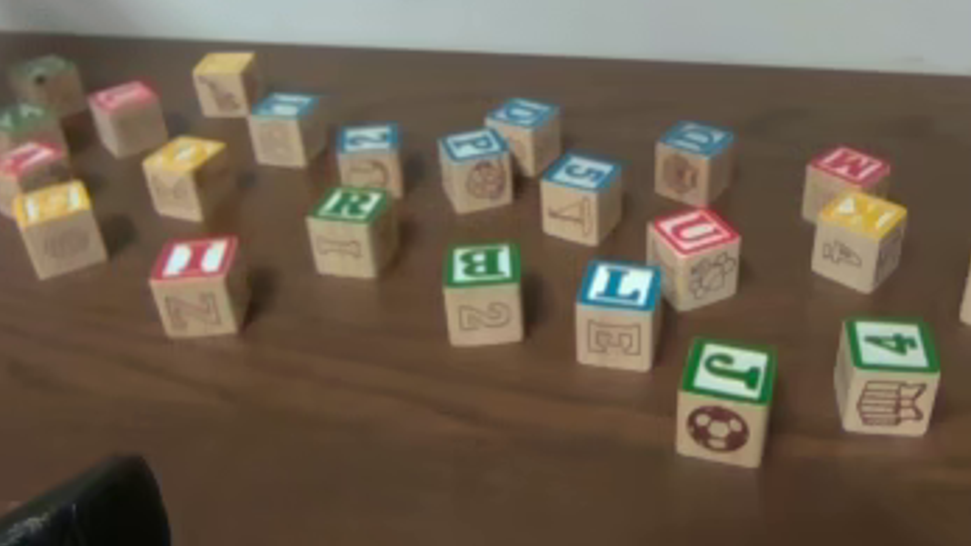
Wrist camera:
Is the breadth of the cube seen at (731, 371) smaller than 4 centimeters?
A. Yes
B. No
A.
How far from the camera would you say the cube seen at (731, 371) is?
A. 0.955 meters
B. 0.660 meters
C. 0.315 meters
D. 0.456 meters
C.
